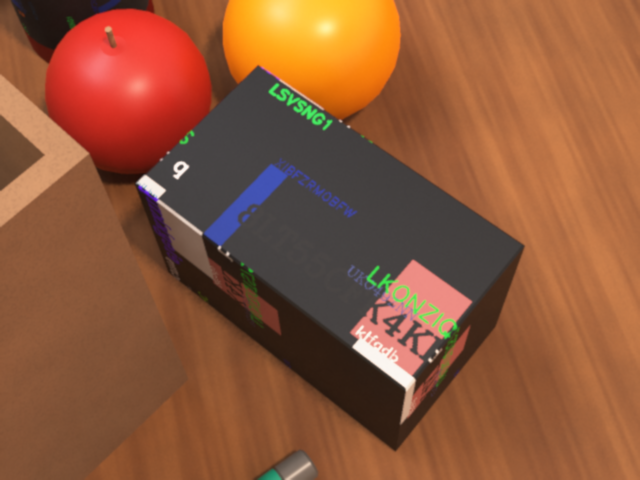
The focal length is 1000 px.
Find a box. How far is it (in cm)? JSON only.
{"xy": [329, 252], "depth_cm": 33.3}
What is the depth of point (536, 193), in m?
0.43
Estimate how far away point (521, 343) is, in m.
0.40
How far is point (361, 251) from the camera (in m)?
0.33
